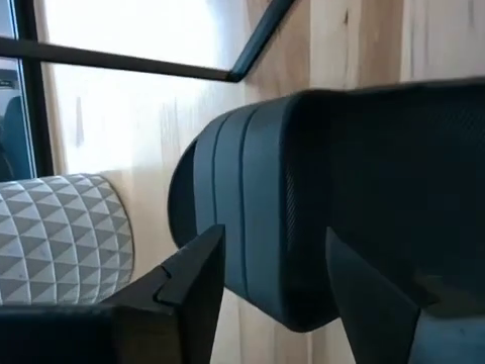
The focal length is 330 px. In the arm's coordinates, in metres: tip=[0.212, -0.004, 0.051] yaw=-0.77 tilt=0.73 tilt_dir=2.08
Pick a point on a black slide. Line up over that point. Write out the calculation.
Black slide: pixel (401, 192)
Going straight down, the gripper lands at: (297, 235)
Offset right in the picture ≈ 0.024 m
Offset up in the picture ≈ 0.014 m
Picture right, in the arm's axes = (cos(yaw), sin(yaw)) = (cos(-0.77), sin(-0.77)) = (0.718, -0.696)
Picture up, in the arm's axes = (-sin(yaw), cos(yaw)) = (0.696, 0.718)
Move = offset right × picture right + offset up × picture up = 0.024 × (0.718, -0.696) + 0.014 × (0.696, 0.718) = (0.027, -0.007) m
New position = tip + move = (0.212, -0.004) + (0.027, -0.007) = (0.239, -0.011) m
Length of the move = √(0.027² + (-0.007)²) = 0.028 m
Lined up before the move (within 0.02 m)? 0.028 ≥ 0.02, so no
